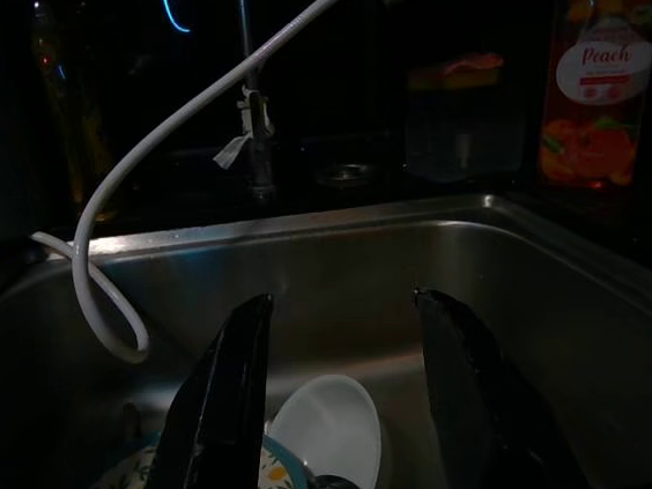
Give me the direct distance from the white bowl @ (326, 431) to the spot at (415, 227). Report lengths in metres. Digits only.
0.242
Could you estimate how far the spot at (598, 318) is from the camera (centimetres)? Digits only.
39.4
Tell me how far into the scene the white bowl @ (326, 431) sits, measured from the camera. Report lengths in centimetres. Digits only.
47.8
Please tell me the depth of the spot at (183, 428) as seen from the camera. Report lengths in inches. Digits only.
2.6
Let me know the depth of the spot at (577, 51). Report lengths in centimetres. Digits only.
47.5
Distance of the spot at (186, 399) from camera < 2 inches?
no
